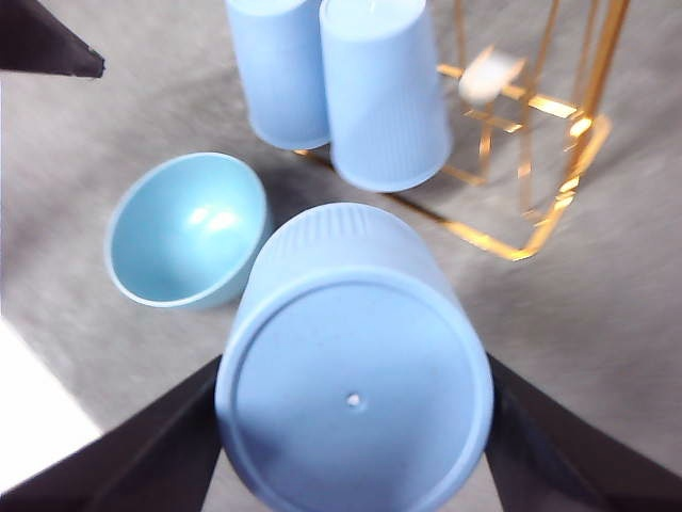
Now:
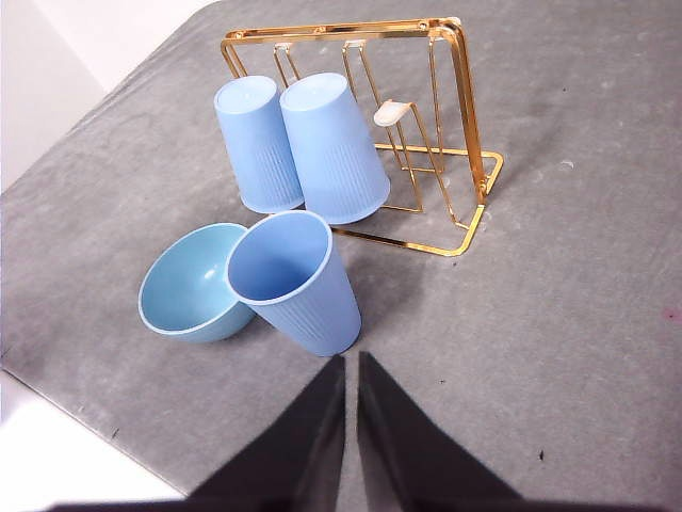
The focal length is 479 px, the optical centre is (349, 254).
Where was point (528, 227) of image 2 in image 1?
[624, 241]
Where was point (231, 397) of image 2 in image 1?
hidden
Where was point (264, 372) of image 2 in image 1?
hidden
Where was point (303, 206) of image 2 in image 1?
[328, 149]
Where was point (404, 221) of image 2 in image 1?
[457, 191]
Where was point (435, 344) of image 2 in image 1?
hidden
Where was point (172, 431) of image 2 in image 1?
[140, 405]
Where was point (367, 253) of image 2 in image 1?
hidden
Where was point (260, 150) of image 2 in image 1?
[281, 70]
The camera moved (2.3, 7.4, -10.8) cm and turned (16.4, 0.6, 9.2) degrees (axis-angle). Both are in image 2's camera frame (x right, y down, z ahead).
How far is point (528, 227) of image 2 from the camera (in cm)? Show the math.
Match in image 1: (624, 241)
Lens distortion: small
Corrected for the turn = (624, 241) rotated by (-16.4, -0.6, -9.2) degrees = (628, 335)
Parallax in y = 335 − 227 = 108 px
Pixels from centre = 335 − 254 = 81 px
Depth = (focal length × move down − pixels from centre × move ahead) / parallax = (479 × 7.4 − 81 × (-10.8)) / 108 = (3544.6 − (-874.8)) / 108 = 4419.4 / 108 = 40.9 cm
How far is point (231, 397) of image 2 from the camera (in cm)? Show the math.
Match in image 1: hidden, so can't triangulate
Estimated depth ≈ 40.6 cm
